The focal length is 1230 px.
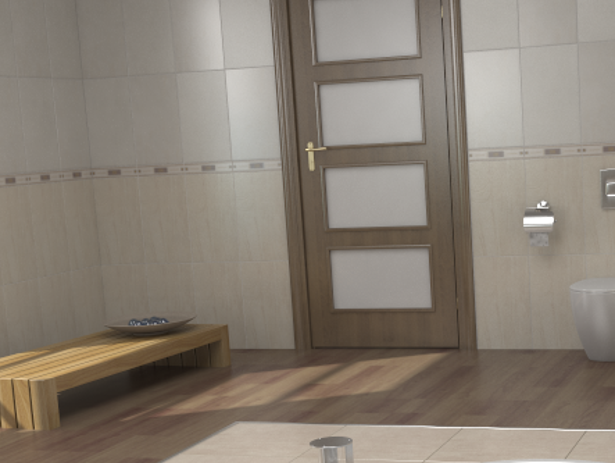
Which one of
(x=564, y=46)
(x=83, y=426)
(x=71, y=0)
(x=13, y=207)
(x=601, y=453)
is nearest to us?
(x=601, y=453)

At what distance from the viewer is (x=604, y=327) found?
19.1 ft

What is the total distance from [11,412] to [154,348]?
82cm

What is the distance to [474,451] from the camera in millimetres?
4465

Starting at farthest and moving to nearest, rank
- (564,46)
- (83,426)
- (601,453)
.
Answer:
1. (564,46)
2. (83,426)
3. (601,453)

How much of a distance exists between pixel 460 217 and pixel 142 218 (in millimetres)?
1921

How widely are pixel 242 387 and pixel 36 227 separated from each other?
1.64 meters

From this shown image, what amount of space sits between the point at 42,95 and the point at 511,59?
2573 millimetres

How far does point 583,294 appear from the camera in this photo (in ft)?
19.0

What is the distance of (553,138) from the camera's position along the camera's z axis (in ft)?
20.6

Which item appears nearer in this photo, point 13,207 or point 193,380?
point 193,380

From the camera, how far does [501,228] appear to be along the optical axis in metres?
6.44

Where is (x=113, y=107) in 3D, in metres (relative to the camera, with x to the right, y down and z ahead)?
(-1.10, -0.70, 7.30)

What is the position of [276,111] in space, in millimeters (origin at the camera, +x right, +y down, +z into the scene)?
(-161, -651, 6889)

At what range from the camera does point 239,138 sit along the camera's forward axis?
6998 millimetres

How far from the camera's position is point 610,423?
4.71m

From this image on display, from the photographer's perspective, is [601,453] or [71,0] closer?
[601,453]

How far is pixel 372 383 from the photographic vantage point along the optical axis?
19.2 ft

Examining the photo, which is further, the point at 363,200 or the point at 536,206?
the point at 363,200

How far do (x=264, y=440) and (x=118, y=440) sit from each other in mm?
628

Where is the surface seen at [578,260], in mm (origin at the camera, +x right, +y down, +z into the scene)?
(1401, 147, 6289)

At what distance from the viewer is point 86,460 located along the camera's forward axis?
4.79 metres

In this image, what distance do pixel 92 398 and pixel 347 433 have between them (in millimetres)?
1616
